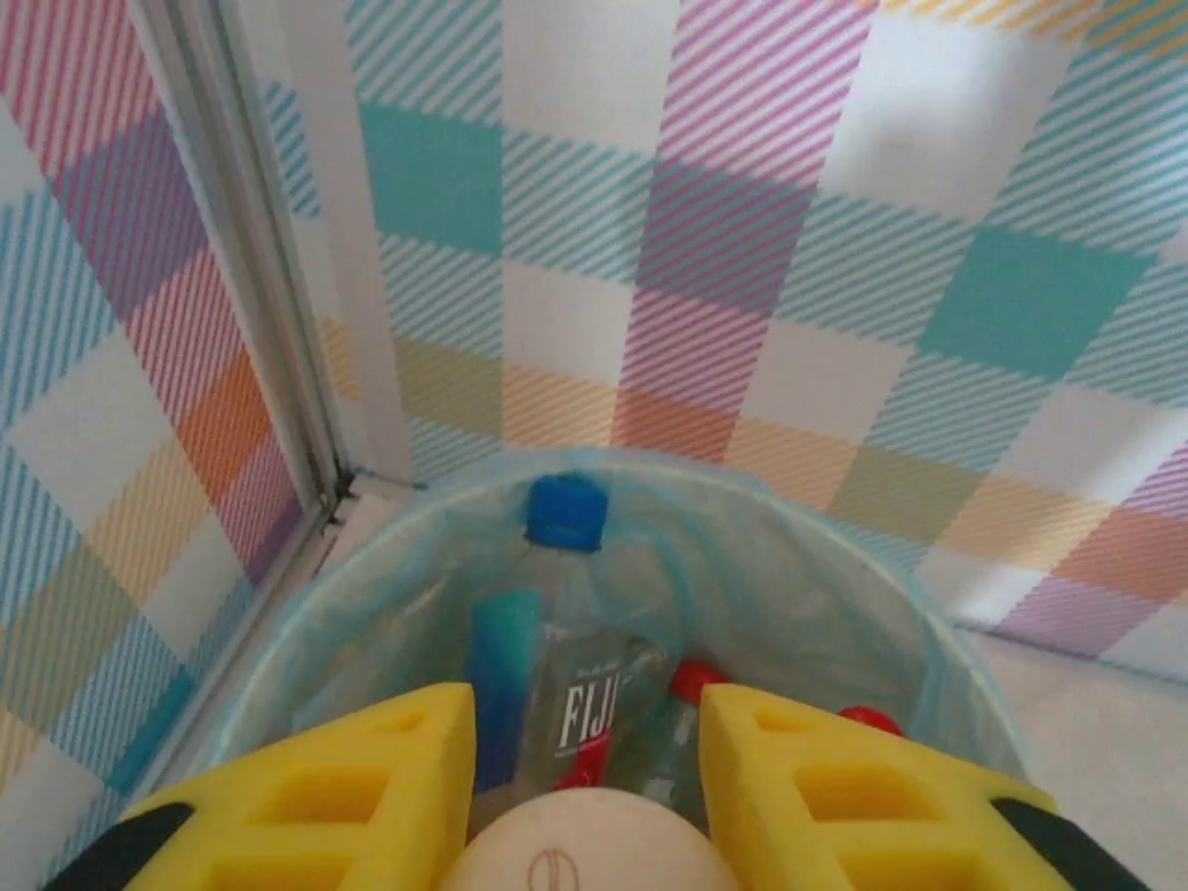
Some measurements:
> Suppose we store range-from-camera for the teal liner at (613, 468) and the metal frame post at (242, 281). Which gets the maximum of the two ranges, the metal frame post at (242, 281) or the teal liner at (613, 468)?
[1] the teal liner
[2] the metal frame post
2
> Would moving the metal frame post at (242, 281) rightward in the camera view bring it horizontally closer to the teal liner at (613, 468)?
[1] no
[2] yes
2
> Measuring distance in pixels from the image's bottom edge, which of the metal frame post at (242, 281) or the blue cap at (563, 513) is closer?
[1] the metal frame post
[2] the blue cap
2
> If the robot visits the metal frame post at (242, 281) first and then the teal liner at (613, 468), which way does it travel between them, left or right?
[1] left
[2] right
2
